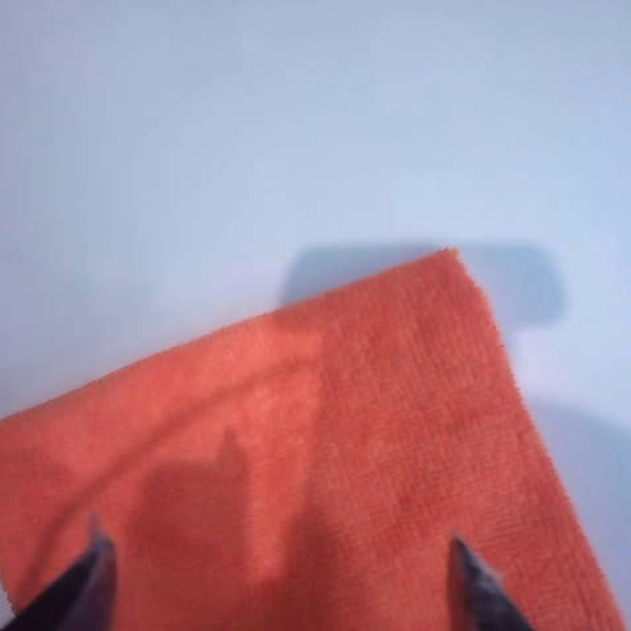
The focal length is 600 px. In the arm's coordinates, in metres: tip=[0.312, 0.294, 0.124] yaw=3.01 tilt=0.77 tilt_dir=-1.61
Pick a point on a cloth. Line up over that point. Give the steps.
Cloth: at (301, 435)
Spot straight below the gripper: (327, 503)
Gap right in the picture ≈ -0.008 m
Gap up in the picture ≈ 0.018 m
Picture right, in the arm's axes = (cos(yaw), sin(yaw)) = (cos(3.01), sin(3.01)) = (-0.991, 0.131)
Picture up, in the arm's axes = (-sin(yaw), cos(yaw)) = (-0.131, -0.991)
Move = gap right × picture right + gap up × picture up = -0.008 × (-0.991, 0.131) + 0.018 × (-0.131, -0.991) = (0.006, -0.019) m
New position = tip + move = (0.312, 0.294) + (0.006, -0.019) = (0.318, 0.275) m
Distance to move = √(0.006² + (-0.019)²) = 0.01992 m
Already lined up (within 0.02 m)? 0.01992 < 0.02, so yes
